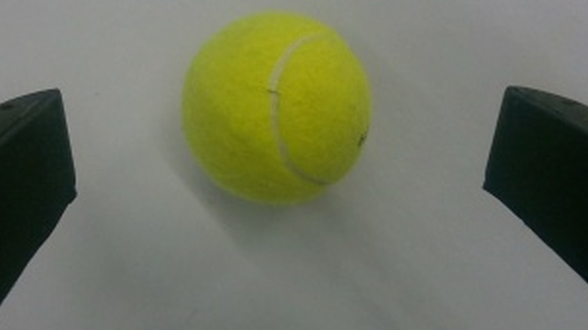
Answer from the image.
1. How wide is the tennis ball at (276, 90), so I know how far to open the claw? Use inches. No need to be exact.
2 in
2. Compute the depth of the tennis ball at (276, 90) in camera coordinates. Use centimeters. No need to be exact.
12 cm
